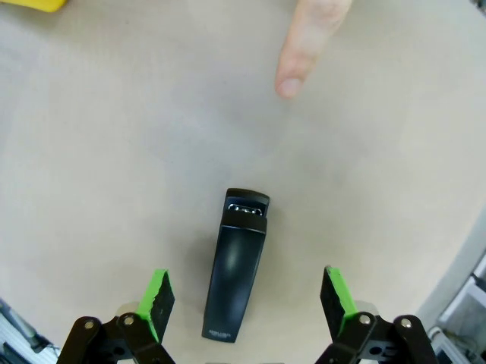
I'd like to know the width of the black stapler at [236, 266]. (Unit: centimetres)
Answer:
Around 2.7 centimetres, I'd say.
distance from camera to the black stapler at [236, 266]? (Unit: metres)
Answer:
Its depth is about 0.163 metres.
